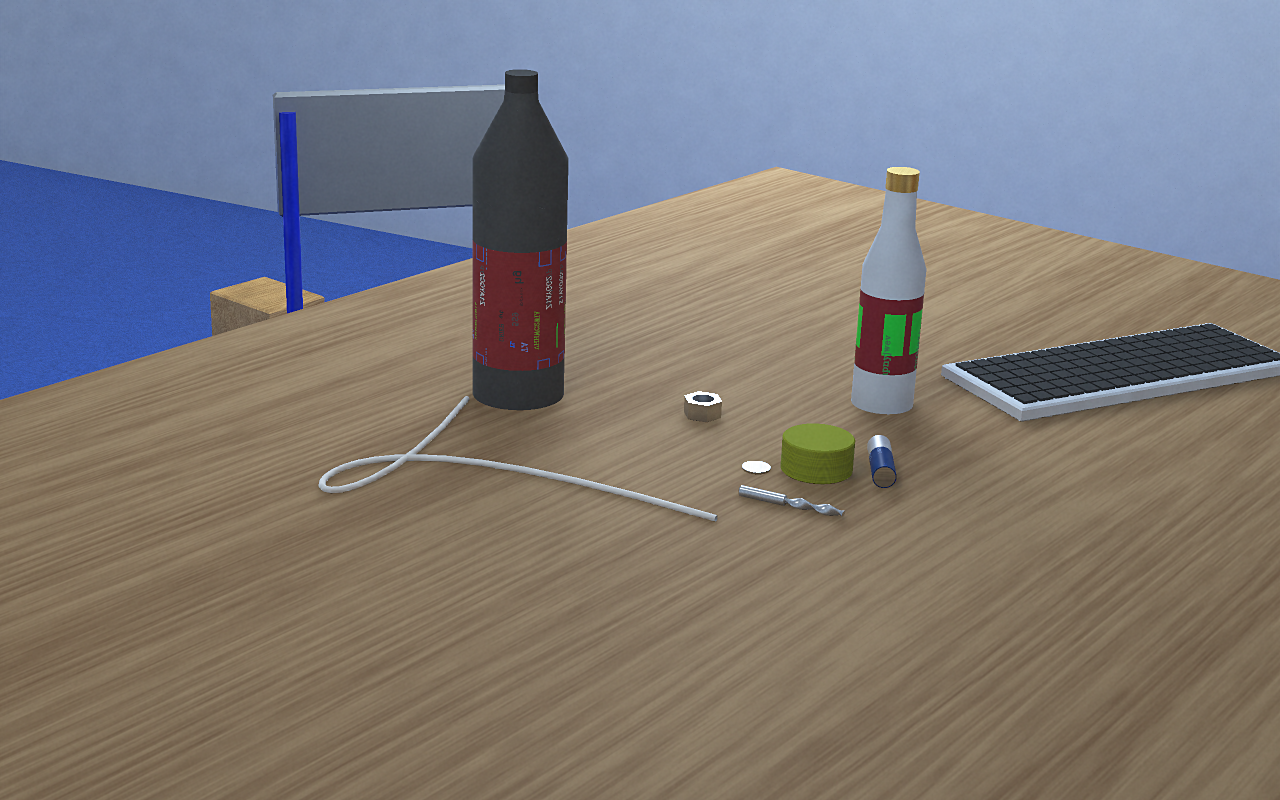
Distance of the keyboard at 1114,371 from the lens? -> 1.79 m.
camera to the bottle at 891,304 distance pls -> 1.67 m.
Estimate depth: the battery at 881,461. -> 1.55 m.
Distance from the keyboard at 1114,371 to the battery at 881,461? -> 0.37 m.
